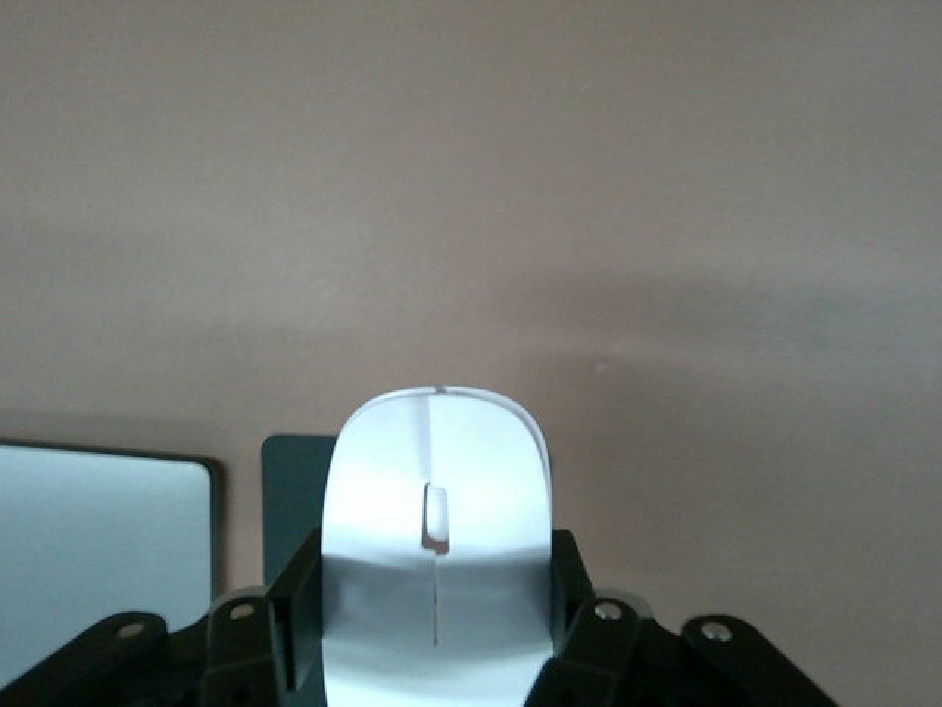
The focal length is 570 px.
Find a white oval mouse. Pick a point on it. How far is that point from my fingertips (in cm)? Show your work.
Where the fingertips would meet: pixel (439, 575), depth ~ 16.4 cm
White oval mouse: pixel (436, 538), depth ~ 14.5 cm
Forward = object depth - fingertip depth = 14.5 - 16.4 = -1.9 cm
Right of the fingertips ~ 0.0 cm
Down from the fingertips ~ -1.7 cm
Distance = sqrt(forward**2 + right**2 + down**2) = sqrt((-1.9)**2 + 0.0**2 + (-1.7)**2) = 2.5 cm
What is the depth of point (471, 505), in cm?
14.5
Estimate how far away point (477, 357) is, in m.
0.313
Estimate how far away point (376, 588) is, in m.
0.144
